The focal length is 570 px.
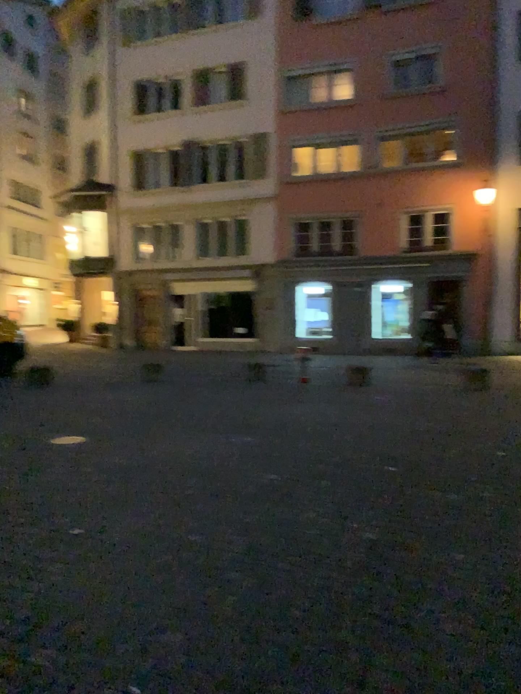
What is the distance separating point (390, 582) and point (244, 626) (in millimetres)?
772

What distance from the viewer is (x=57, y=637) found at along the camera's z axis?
7.63ft

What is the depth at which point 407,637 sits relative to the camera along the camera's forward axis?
90.0 inches

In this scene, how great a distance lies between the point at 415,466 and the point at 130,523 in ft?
7.50

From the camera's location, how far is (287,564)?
9.70 ft

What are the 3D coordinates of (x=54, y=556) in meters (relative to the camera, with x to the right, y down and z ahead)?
(-1.10, 1.16, 3.09)

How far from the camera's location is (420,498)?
3.86 m

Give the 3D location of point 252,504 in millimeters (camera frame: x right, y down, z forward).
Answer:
(-47, 1102, 3840)

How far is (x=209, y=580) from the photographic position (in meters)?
2.79

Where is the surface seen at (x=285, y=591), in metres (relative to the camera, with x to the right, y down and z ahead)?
(0.12, 1.17, 2.68)

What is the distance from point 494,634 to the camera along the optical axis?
7.45 ft

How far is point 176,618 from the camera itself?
2.46 meters

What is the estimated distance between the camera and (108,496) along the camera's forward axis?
4.03 metres

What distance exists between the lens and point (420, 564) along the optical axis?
2922mm
